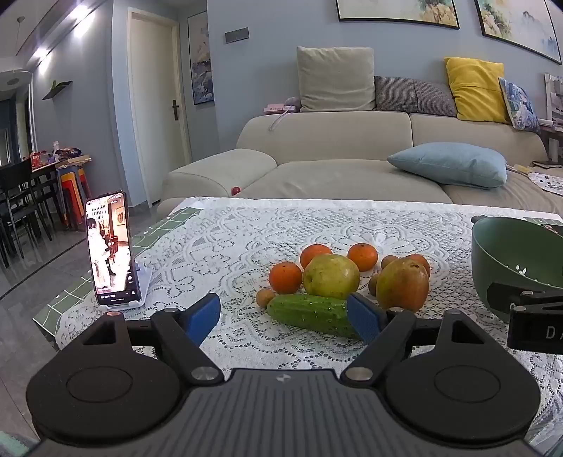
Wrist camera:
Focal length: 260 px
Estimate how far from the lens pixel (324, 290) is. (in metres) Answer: 0.284
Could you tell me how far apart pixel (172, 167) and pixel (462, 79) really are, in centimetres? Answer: 287.9
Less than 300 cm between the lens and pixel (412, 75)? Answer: Yes.
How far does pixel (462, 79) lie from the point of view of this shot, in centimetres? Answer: 105.3
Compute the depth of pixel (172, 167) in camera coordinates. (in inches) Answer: 108.9
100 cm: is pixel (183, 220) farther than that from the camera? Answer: No.
